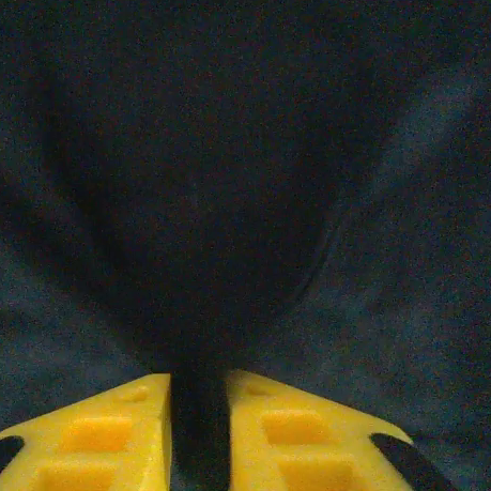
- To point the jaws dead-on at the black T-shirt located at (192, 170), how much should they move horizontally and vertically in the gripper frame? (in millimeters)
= 1 to the left / 38 up
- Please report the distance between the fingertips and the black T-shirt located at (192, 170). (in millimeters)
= 59
